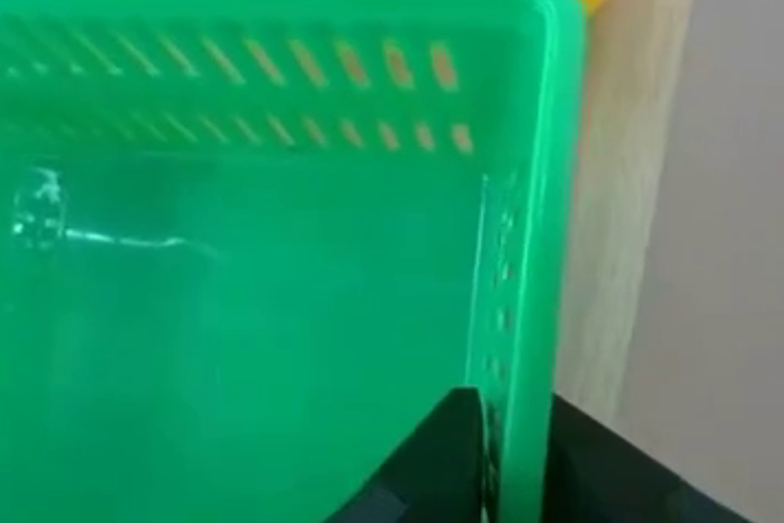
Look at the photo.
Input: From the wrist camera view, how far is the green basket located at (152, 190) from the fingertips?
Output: It's 12.1 cm.
